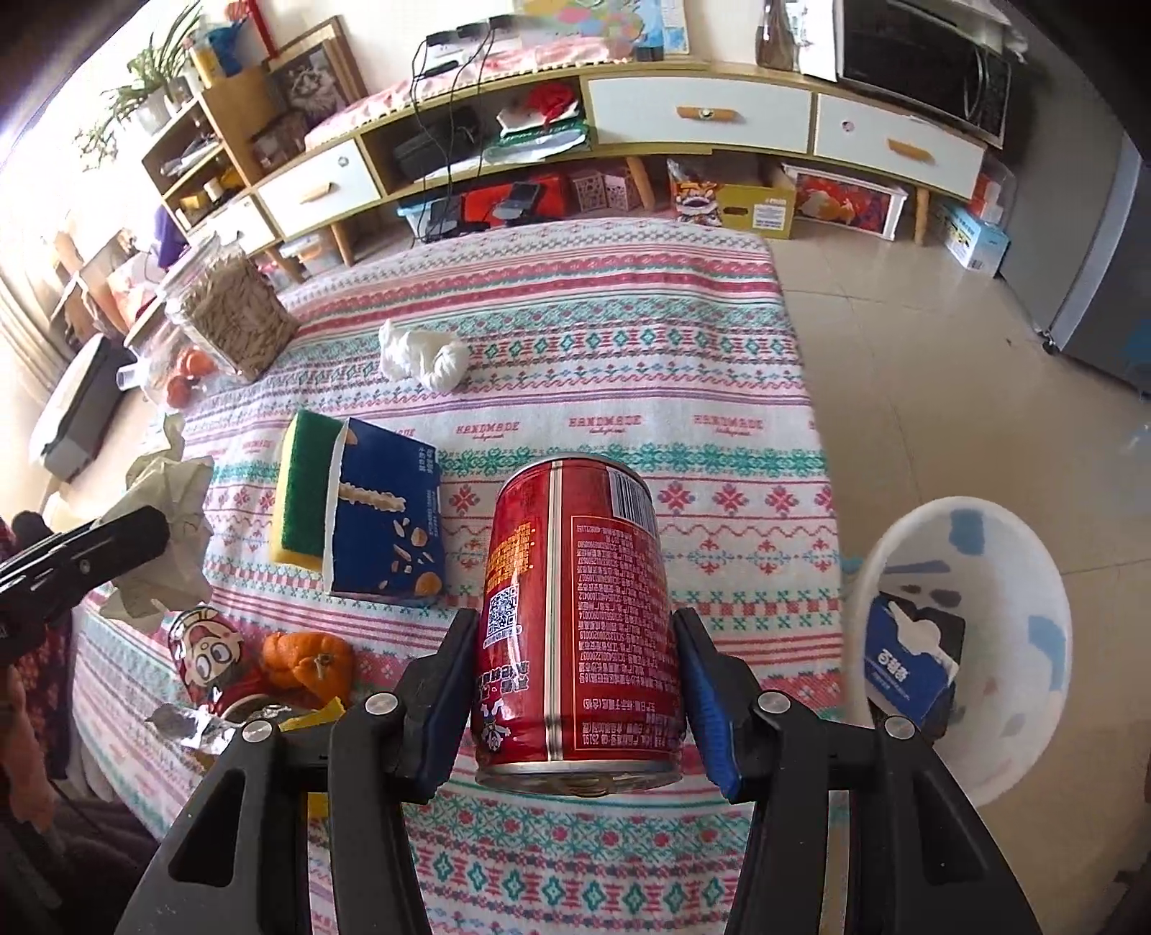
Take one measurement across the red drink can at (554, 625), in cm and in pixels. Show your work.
Real size ~ 4.6 cm
Edges: (478, 625), (672, 625)
Size in pixels = 672 - 478 = 194 px
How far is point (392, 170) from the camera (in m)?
0.786
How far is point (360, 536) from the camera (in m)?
0.177
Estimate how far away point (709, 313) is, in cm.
27.4
